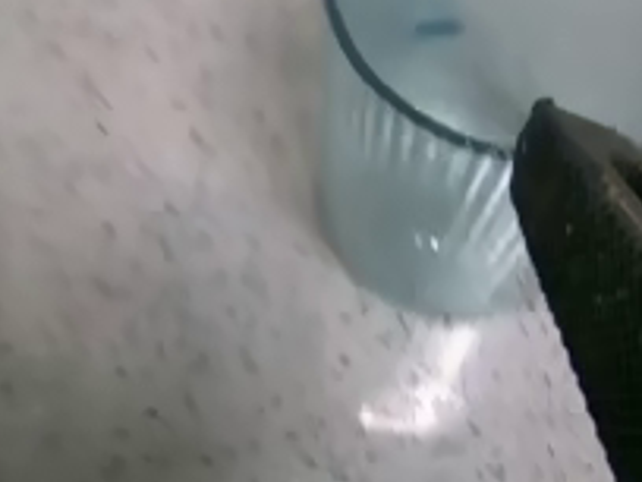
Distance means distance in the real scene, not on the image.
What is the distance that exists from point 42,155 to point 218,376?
0.089 meters

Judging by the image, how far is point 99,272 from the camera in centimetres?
29.6

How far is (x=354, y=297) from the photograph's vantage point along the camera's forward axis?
30.0cm

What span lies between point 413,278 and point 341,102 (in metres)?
0.066

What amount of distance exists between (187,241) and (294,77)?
0.065 m

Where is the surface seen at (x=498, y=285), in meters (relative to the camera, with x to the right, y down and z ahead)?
(0.042, 0.011, 0.277)

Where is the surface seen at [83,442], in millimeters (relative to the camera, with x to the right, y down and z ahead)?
(-65, 56, 276)

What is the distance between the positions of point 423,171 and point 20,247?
13.5 cm

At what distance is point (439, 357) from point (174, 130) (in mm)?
101

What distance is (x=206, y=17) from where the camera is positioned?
33.5cm

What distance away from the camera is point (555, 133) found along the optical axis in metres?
0.124

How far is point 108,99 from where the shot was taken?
31.9 centimetres

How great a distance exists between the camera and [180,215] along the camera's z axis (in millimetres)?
305

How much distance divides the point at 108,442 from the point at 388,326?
0.274ft

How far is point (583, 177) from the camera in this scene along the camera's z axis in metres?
0.117

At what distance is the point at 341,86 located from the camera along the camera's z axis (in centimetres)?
22.1

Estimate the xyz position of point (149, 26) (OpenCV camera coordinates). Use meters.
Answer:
(-0.056, -0.071, 0.331)

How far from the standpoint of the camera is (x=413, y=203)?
236mm
